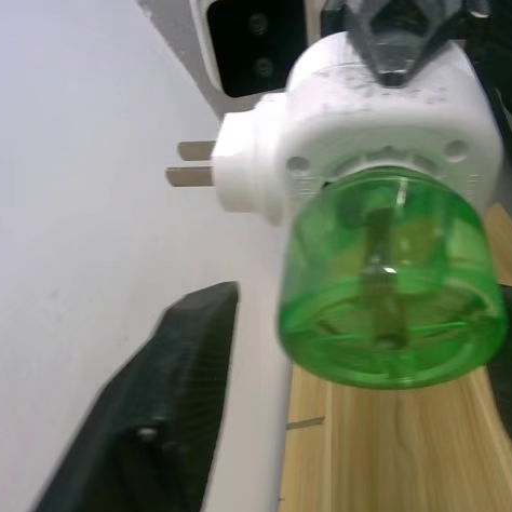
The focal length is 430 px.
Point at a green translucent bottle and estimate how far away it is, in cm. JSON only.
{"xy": [390, 305], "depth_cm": 7.8}
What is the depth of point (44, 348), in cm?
27.3
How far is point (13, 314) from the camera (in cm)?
26.5
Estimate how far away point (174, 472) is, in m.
0.060
